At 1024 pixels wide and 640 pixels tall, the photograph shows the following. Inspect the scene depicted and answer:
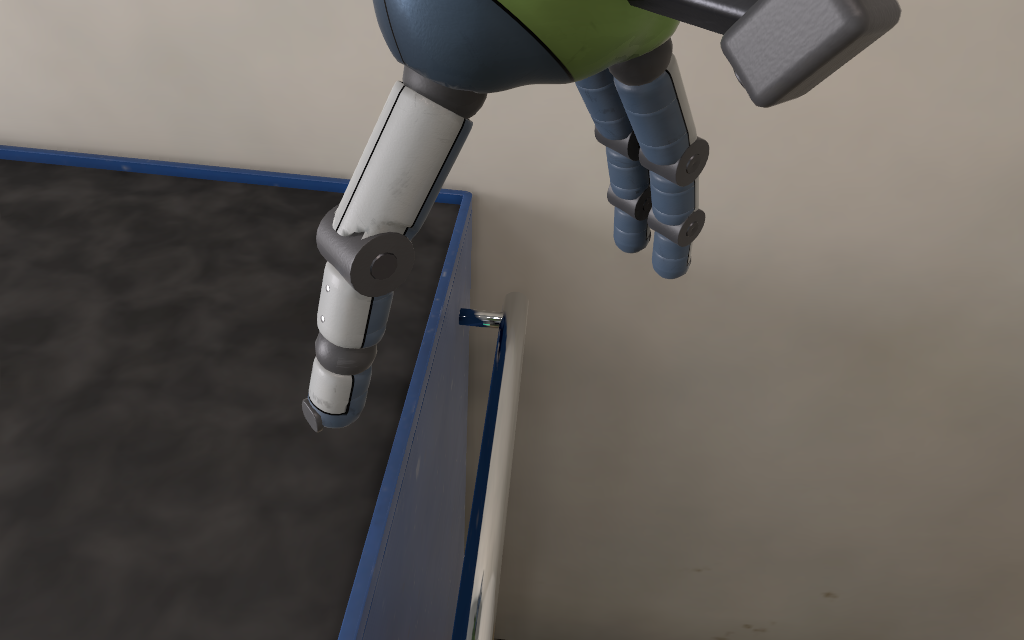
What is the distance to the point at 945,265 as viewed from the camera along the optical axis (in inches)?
23.88

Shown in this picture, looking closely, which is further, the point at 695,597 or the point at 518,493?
the point at 695,597

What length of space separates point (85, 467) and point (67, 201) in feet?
1.020

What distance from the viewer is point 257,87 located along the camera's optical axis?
0.550m

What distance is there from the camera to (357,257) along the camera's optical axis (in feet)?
0.542

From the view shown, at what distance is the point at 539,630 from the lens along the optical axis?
1193 millimetres

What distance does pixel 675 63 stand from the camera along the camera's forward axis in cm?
18.9

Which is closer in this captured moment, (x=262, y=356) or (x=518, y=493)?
(x=262, y=356)

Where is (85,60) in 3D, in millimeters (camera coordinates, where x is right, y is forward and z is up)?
(-365, 547, 222)

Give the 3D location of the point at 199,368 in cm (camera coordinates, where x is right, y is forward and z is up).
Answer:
(-20.6, 42.1, -3.2)

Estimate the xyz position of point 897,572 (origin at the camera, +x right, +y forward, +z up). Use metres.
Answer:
(0.579, 0.960, -0.379)

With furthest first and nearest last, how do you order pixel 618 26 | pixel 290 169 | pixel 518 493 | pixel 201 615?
pixel 518 493, pixel 290 169, pixel 201 615, pixel 618 26

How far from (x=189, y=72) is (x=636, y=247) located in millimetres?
461

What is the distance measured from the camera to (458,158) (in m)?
0.577

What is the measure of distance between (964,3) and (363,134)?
477 millimetres

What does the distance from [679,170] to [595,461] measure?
0.673 meters

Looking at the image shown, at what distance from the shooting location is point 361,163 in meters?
0.166

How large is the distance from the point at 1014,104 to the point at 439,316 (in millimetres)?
482

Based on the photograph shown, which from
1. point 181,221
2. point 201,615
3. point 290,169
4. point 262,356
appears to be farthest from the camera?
point 290,169

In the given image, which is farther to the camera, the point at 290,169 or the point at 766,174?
the point at 290,169

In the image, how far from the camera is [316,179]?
59.4 cm

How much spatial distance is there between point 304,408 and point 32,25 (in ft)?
1.779

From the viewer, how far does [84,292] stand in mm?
470
